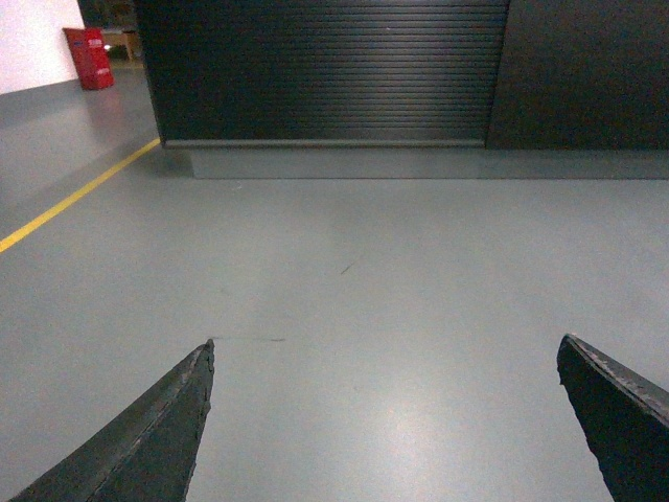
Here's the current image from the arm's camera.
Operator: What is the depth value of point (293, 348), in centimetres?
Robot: About 92.7 cm.
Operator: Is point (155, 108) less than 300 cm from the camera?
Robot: Yes.
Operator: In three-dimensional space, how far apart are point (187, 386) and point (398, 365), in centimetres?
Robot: About 83.0 cm.
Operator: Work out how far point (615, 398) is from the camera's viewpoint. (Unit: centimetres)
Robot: About 7.8 cm.
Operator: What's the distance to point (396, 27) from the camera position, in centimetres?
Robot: About 143.3 cm.
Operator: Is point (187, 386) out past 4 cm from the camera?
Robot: Yes.
